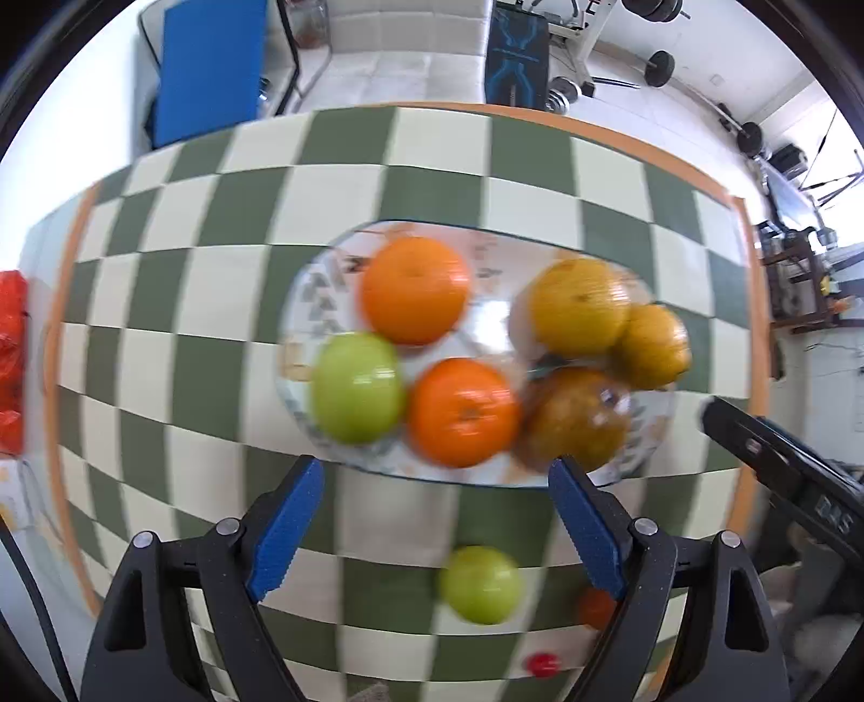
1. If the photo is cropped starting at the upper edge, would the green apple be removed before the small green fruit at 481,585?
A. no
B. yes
B
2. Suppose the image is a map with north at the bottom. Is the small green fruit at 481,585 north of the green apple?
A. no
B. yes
B
